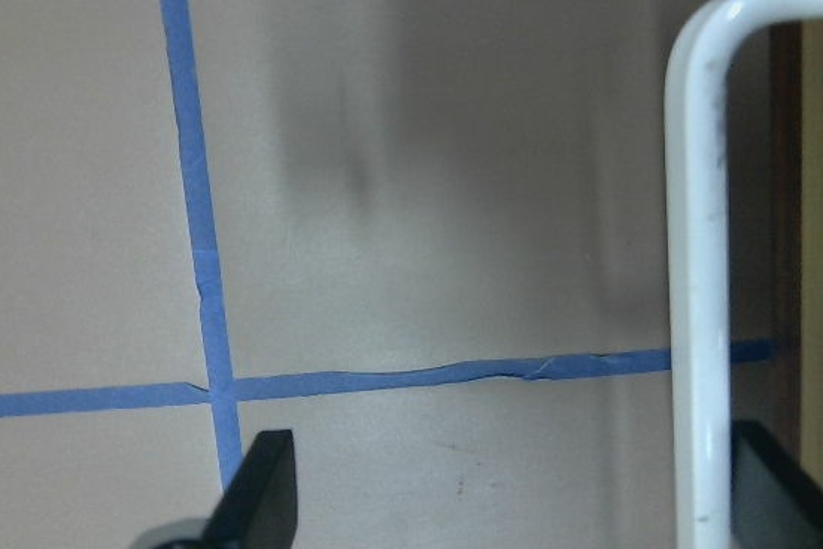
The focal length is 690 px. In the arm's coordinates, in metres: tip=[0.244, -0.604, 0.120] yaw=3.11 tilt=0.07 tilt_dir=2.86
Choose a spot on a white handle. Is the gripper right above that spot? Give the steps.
White handle: at (704, 249)
Spot straight below the gripper: (461, 293)
Offset right in the picture ≈ 0.042 m
Offset up in the picture ≈ 0.046 m
Picture right, in the arm's axes = (cos(yaw), sin(yaw)) = (cos(3.11), sin(3.11)) = (-1.000, 0.032)
Picture up, in the arm's axes = (-sin(yaw), cos(yaw)) = (-0.032, -1.000)
Move = offset right * picture right + offset up * picture up = 0.042 * (-1.000, 0.032) + 0.046 * (-0.032, -1.000) = (-0.043, -0.045) m
Target = tip + move = (0.244, -0.604) + (-0.043, -0.045) = (0.201, -0.649) m
Distance to move = sqrt((-0.043)^2 + (-0.045)^2) = 0.062 m
Lined up (within 0.02 m)? 0.062 >= 0.02, so no
